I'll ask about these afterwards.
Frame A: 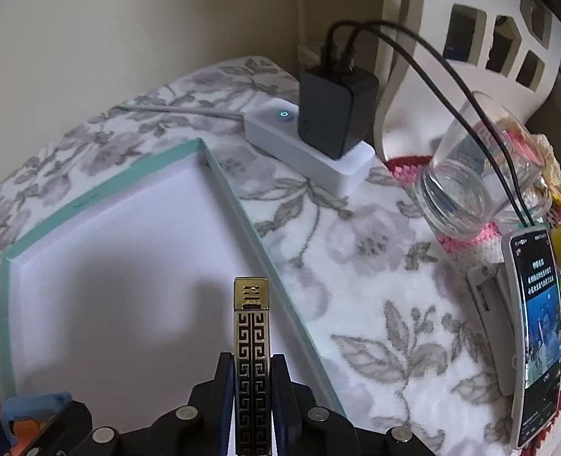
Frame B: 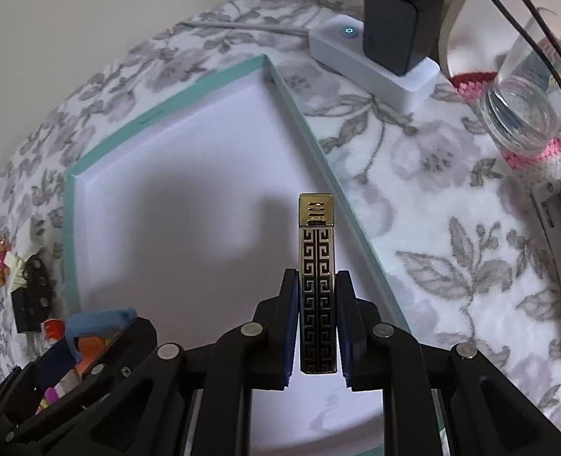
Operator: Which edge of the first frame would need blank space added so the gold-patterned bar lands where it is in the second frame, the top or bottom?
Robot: bottom
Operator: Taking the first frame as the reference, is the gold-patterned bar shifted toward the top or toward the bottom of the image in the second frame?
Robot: toward the top
